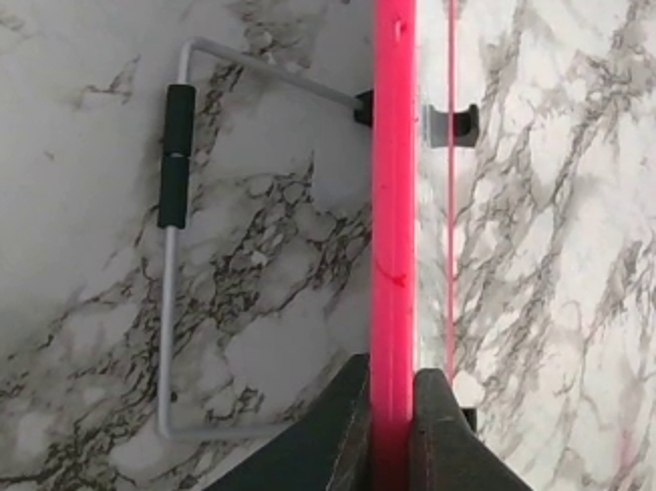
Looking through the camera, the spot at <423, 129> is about 42 cm away.
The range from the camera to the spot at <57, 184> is 28 cm.
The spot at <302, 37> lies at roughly 36 cm from the camera.
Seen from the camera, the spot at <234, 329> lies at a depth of 32 cm.
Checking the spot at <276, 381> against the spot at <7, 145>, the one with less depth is the spot at <7, 145>.
